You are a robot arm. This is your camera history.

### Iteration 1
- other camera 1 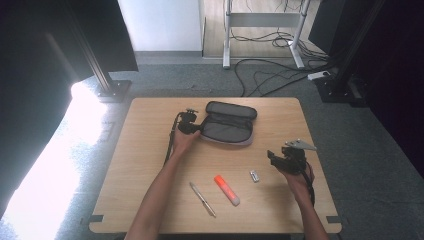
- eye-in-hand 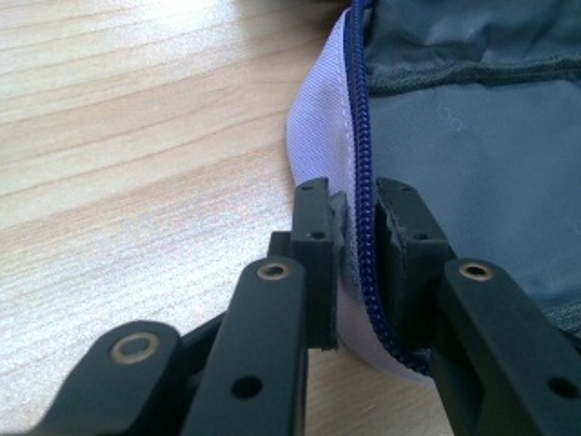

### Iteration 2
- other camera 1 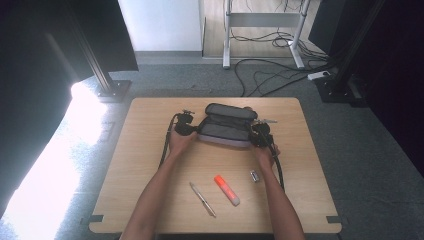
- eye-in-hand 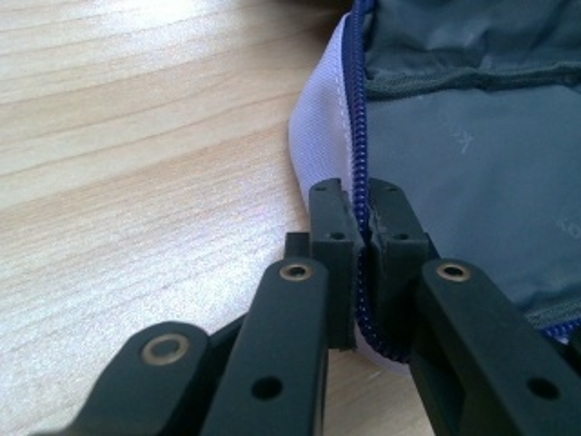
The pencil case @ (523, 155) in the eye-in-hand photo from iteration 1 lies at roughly 11.7 cm from the camera.
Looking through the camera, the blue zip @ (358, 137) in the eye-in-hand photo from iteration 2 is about 9.3 cm away.
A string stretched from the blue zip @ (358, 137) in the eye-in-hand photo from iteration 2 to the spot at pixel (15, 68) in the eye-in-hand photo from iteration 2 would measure 10.6 cm.
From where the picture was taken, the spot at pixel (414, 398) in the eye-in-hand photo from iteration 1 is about 10.6 cm away.
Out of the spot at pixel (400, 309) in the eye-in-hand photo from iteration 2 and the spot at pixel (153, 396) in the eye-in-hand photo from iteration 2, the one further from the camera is the spot at pixel (400, 309) in the eye-in-hand photo from iteration 2.
